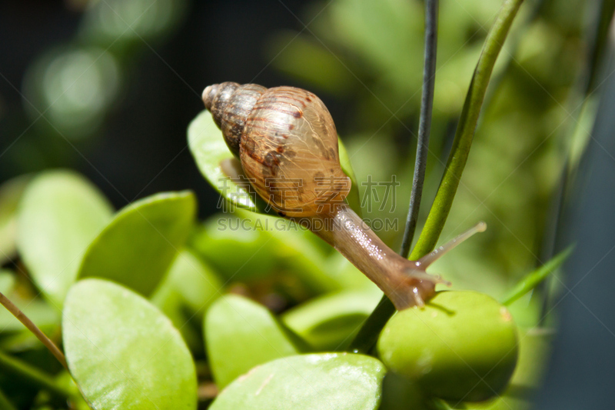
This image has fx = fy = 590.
* **measured depth of the green bud:** 6.9 cm
* **the green leaf at x=221, y=156 observed depth:** 9.8 cm
* **sensor-to-spot at x=607, y=0 distance:** 9.1 cm
* **the spot at x=610, y=277 camera depth:** 5.7 cm
* **range to the spot at x=599, y=278:** 5.7 cm
